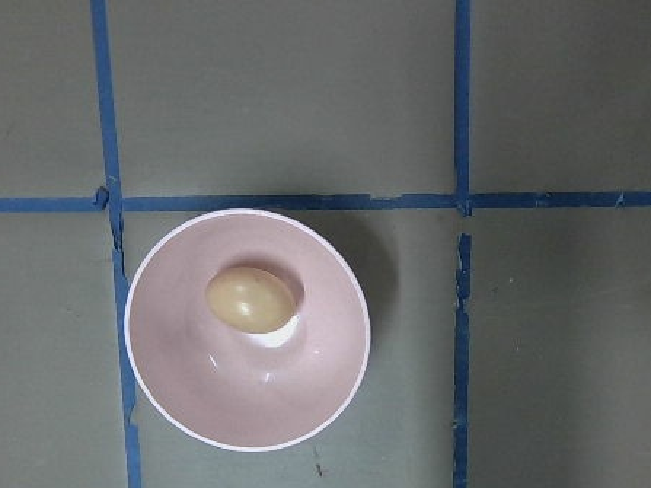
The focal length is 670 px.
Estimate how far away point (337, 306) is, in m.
0.45
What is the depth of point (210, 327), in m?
0.47
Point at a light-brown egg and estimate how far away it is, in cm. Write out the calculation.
Pixel: (249, 299)
Edge pixels: (207, 300), (294, 300)
Size in pixels = 294 - 207 = 87 px
Actual size ~ 5.8 cm
Depth = focal length * actual size / size in pixels = 670 * 5.8 / 87 = 44.7 cm
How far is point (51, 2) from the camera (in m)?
0.44
